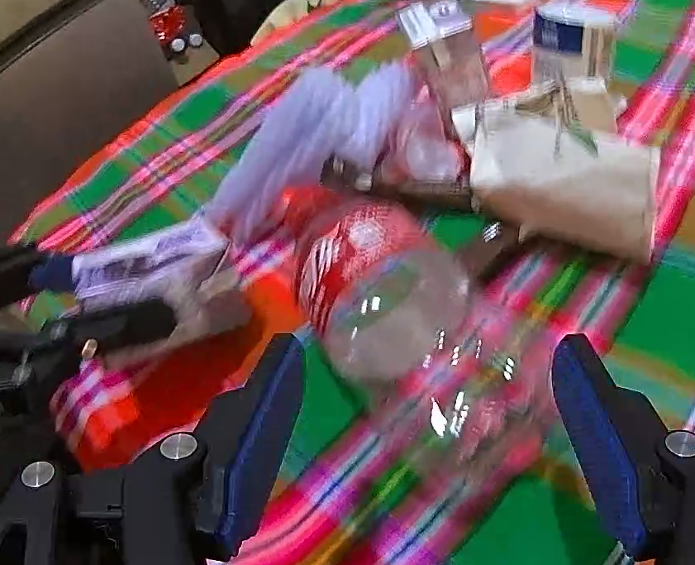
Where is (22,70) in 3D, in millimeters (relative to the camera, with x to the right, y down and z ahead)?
(-577, -333, 694)

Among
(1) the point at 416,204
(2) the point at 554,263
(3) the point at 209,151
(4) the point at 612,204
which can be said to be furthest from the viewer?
(3) the point at 209,151

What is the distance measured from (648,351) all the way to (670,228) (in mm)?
68

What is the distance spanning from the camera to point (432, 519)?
0.166 metres

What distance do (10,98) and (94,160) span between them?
1.569ft

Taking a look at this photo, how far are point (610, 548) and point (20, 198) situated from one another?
97.1cm

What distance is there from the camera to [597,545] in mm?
139

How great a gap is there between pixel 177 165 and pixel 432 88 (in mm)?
218

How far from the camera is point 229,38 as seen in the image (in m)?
1.124

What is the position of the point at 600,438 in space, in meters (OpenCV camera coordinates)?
(0.045, 0.030, 0.082)

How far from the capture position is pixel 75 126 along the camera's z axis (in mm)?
800

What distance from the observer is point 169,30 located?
112.3cm

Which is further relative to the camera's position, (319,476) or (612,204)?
(319,476)

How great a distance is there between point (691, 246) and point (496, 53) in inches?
8.76

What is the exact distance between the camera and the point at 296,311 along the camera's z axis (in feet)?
0.813

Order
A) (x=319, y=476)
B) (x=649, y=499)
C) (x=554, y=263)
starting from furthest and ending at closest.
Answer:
(x=554, y=263) → (x=319, y=476) → (x=649, y=499)

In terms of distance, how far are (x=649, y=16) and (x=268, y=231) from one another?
13.12 inches

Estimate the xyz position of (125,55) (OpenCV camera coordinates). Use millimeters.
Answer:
(-419, -393, 800)

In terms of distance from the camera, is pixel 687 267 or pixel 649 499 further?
pixel 687 267

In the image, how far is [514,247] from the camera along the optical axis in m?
0.227

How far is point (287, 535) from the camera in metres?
0.177

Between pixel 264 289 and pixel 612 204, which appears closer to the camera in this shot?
pixel 612 204

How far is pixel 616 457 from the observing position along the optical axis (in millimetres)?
73
